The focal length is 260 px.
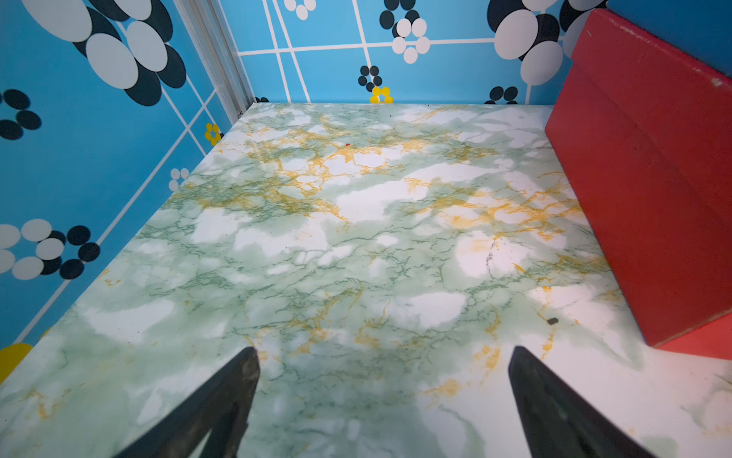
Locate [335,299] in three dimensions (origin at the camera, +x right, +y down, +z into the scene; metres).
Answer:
(-0.031, 0.057, 0.189)

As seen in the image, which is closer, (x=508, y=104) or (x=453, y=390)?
(x=453, y=390)

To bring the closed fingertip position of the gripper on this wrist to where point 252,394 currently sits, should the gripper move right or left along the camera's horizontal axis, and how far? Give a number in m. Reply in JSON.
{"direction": "left", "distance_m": 0.050}

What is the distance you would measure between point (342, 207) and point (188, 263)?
137mm

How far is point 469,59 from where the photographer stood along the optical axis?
1.229 feet

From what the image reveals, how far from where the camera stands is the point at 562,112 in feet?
0.919

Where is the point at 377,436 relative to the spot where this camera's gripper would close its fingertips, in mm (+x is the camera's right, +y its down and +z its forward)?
(-1, 60, 42)

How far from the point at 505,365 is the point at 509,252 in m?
0.083

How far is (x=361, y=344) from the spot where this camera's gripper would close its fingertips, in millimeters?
79

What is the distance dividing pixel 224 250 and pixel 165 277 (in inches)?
1.77

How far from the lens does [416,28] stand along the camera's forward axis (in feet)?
1.165

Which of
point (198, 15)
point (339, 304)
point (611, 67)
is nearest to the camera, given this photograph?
point (339, 304)

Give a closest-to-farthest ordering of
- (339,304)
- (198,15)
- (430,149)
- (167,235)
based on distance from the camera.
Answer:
(339,304) < (167,235) < (430,149) < (198,15)

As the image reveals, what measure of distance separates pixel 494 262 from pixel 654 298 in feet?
0.303

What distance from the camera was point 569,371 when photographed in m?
0.153

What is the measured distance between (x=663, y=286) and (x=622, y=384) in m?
0.061

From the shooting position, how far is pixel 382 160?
29.7cm

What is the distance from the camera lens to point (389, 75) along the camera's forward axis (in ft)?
1.311

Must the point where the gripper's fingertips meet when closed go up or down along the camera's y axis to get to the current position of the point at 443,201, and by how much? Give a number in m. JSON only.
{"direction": "up", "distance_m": 0.063}

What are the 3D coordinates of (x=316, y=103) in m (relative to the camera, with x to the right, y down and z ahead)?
(-0.106, -0.180, 0.439)

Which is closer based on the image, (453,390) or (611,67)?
(453,390)

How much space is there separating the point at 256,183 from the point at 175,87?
0.614 feet

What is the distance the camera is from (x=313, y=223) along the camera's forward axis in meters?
0.238

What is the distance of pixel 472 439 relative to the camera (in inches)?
5.32

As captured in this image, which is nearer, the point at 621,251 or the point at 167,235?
the point at 621,251

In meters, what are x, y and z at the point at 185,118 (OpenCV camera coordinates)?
(-0.263, -0.123, 0.348)

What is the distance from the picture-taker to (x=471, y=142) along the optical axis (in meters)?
0.313
